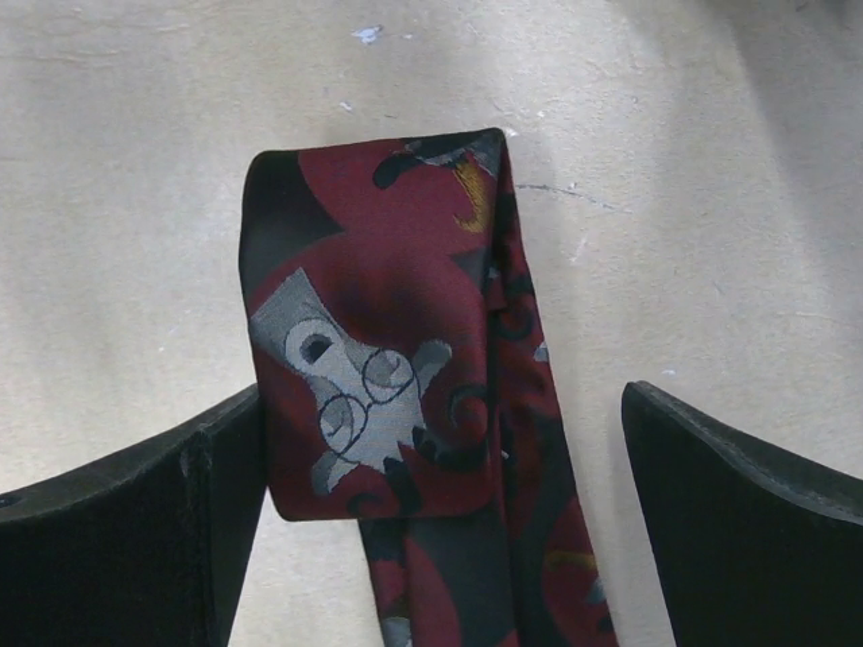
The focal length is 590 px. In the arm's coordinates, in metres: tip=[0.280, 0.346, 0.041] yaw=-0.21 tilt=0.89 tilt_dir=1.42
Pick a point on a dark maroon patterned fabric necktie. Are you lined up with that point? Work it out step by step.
Dark maroon patterned fabric necktie: pixel (418, 445)
Going straight down, the gripper lands at: (449, 393)
Gap right in the picture ≈ -0.005 m
Gap up in the picture ≈ -0.010 m
Picture right, in the arm's axes = (cos(yaw), sin(yaw)) = (cos(-0.21), sin(-0.21)) = (0.978, -0.208)
Picture up, in the arm's axes = (-sin(yaw), cos(yaw)) = (0.208, 0.978)
Move = gap right * picture right + gap up * picture up = -0.005 * (0.978, -0.208) + (-0.010) * (0.208, 0.978) = (-0.007, -0.009) m
New position = tip + move = (0.280, 0.346) + (-0.007, -0.009) = (0.273, 0.337) m
Distance to move = sqrt((-0.007)^2 + (-0.009)^2) = 0.011 m
Lined up (within 0.02 m)? 0.011 < 0.02, so yes
